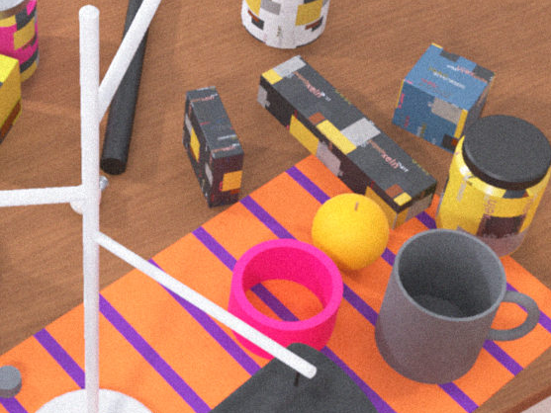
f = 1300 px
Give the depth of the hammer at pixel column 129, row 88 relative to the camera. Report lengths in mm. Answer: 1229 mm
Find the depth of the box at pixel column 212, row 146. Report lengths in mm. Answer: 1133 mm
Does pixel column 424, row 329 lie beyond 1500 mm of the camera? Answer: no
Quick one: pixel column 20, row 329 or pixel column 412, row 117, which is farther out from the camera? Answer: pixel column 412, row 117
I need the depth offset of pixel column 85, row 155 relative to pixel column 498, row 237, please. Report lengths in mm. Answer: -425 mm
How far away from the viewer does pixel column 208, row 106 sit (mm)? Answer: 1163 mm
